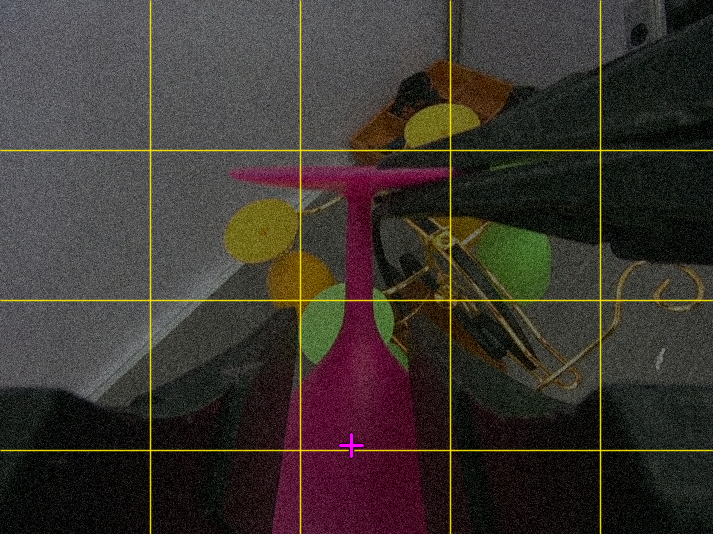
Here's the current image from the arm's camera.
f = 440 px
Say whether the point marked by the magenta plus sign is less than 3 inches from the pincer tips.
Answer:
Yes.
